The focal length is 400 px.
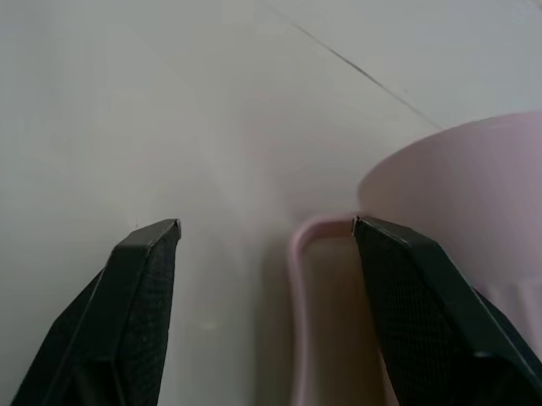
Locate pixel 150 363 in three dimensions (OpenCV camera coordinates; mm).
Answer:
(-22, 29, 70)

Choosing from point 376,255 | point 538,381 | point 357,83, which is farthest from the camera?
point 357,83

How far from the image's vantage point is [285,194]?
14.6 centimetres

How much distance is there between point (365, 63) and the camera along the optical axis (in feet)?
0.69

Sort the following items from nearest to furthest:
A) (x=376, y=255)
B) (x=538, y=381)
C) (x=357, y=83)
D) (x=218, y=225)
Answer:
(x=538, y=381) → (x=376, y=255) → (x=218, y=225) → (x=357, y=83)

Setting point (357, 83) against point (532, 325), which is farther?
point (357, 83)

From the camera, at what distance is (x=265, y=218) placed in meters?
0.14

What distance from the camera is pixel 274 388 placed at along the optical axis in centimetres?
11.3

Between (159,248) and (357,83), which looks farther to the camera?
(357,83)

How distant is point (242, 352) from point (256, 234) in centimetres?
3.8

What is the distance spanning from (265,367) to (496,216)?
0.07 meters

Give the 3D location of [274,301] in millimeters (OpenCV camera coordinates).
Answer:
(1, 31, 125)

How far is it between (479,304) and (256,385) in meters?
0.07

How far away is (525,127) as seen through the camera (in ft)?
0.30

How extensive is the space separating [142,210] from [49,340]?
2.59 inches

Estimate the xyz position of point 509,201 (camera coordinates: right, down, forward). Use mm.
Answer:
(51, 0, 87)

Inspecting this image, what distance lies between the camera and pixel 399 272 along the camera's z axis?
0.08 m

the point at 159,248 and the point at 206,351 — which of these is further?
the point at 206,351

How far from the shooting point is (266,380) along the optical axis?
0.11 meters

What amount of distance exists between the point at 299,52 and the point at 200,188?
9.7cm

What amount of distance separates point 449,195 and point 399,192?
0.45 inches

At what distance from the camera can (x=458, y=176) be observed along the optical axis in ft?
0.30

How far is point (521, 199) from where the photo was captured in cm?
8.7
